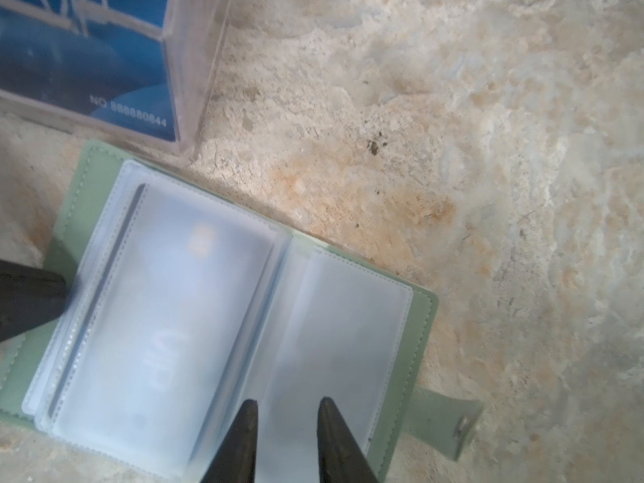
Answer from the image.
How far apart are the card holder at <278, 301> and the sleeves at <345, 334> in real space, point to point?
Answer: 3 centimetres
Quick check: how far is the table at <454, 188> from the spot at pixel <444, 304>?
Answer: 5 centimetres
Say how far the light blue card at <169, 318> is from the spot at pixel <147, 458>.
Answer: 5 centimetres
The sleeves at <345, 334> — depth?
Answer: 12 centimetres
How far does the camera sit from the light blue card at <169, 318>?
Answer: 9 centimetres
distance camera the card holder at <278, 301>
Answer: 11 centimetres
